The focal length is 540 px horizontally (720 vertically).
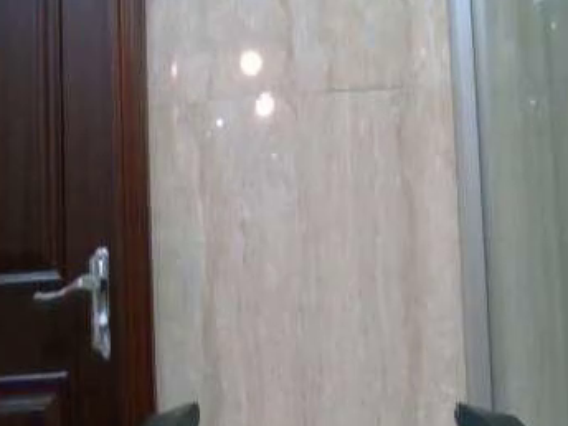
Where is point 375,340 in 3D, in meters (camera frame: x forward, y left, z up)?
(0.859, -0.150, -0.156)

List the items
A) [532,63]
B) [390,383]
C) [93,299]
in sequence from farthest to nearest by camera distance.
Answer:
[93,299] → [390,383] → [532,63]

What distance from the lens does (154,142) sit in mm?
894

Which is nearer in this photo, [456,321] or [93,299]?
[456,321]

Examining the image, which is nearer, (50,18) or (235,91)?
(235,91)

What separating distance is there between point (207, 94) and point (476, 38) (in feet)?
1.448

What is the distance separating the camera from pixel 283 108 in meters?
0.893

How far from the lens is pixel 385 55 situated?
0.895 m

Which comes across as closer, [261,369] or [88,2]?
[261,369]

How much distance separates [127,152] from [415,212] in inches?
18.61

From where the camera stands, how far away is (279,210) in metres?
0.880

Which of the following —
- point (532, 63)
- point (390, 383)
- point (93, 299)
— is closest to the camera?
point (532, 63)

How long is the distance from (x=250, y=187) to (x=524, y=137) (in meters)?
0.424

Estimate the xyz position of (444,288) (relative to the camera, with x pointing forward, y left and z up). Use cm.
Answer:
(86.2, -26.4, -9.2)

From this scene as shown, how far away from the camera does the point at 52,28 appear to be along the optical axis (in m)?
1.013

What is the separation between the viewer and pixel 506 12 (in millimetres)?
820

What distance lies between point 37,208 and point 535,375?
0.857 m

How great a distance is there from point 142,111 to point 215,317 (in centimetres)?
27.7

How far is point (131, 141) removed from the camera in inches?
34.65

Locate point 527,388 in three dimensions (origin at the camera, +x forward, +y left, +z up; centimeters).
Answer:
(74.0, -34.7, -18.7)

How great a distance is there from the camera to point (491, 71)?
84.6 cm

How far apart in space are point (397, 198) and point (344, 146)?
0.355 feet

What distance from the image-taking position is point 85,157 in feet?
3.256
